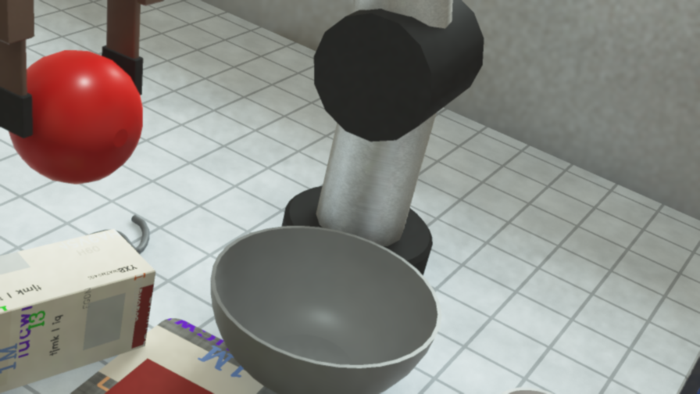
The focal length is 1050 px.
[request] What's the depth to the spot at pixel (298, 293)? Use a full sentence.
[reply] The spot at pixel (298, 293) lies at roughly 873 mm from the camera.
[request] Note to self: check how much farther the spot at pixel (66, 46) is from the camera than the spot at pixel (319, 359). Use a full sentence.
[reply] The depth of the spot at pixel (66, 46) exceeds that of the spot at pixel (319, 359) by 407 mm.
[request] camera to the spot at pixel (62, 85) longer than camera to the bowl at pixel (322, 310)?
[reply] No.
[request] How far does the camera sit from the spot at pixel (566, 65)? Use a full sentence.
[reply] The spot at pixel (566, 65) has a depth from the camera of 1220 mm.
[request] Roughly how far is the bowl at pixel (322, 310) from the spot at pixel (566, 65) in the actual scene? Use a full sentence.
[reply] Going straight from the bowl at pixel (322, 310) to the spot at pixel (566, 65) covers 506 mm.
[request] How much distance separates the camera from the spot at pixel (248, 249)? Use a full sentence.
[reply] Seen from the camera, the spot at pixel (248, 249) lies at a depth of 842 mm.
